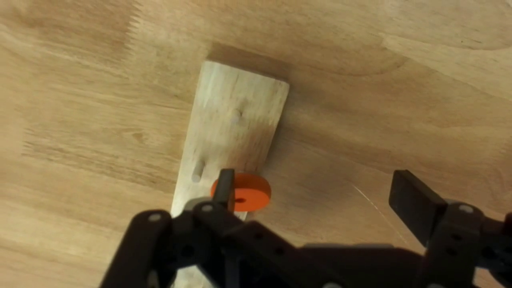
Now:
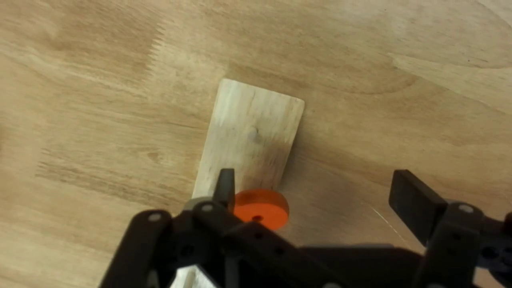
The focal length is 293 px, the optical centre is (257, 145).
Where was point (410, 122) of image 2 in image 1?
[396, 104]
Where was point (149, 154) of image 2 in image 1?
[133, 134]
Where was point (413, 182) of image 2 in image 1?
on the gripper
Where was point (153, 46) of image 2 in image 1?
[130, 24]
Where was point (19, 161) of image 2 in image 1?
[4, 141]
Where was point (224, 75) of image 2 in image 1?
[206, 55]
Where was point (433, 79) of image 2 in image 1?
[423, 60]
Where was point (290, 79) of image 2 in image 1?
[275, 60]
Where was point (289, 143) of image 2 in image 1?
[273, 125]
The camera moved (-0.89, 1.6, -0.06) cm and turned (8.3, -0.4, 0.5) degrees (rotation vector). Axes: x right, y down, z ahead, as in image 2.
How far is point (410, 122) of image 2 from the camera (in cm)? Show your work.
Same point in image 1: (396, 104)
Lens distortion: small
With the camera's turn undone = (396, 104) rotated by (-8.3, 0.4, -0.5) degrees = (397, 145)
Disparity in y = 145 - 122 = 23 px
Pixels from centre = 145 - 145 = 0 px
Depth = (focal length × move down - pixels from centre × move ahead) / disparity = (293 × 1.6 - 0 × (-0.06)) / 23 = (468.8 - 0) / 23 = 468.8 / 23 = 20.4 cm
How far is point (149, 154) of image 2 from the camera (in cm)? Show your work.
Same point in image 1: (133, 134)
Lens distortion: small
With the camera's turn undone = (133, 134) rotated by (-8.3, 0.4, -0.5) degrees = (135, 178)
Disparity in y = 178 - 154 = 24 px
Pixels from centre = 178 - 145 = 33 px
Depth = (focal length × move down - pixels from centre × move ahead) / disparity = (293 × 1.6 - 33 × (-0.06)) / 24 = (468.8 - (-1.98)) / 24 = 470.78 / 24 = 19.6 cm
